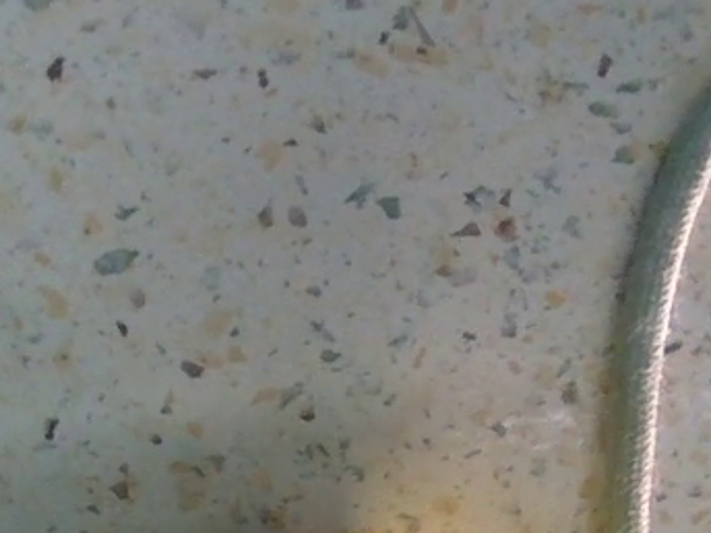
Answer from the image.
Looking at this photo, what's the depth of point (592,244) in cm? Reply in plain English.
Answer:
The depth of point (592,244) is 9 cm.
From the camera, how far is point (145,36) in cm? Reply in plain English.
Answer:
The range from the camera to point (145,36) is 8 cm.
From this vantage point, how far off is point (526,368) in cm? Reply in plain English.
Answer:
Point (526,368) sits 9 cm from the camera.
